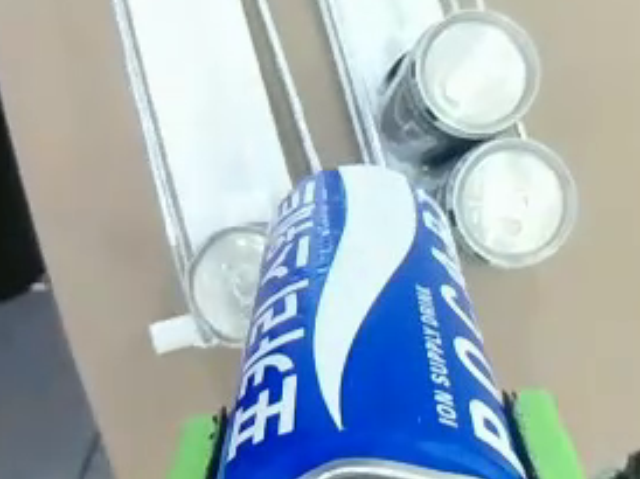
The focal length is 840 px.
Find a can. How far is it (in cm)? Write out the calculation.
Pixel: (465, 82)
Endpoints: (425, 32), (483, 138)
Size in pixels = sqrt((483 - 425)**2 + (138 - 32)**2) = 121 px
Physical size ~ 5.2 cm
Distance from the camera = focal length * physical size / size in pixels = 840 * 5.2 / 121 = 36.1 cm
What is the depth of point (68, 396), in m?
1.355
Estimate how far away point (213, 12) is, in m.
0.484
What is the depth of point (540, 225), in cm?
35.0
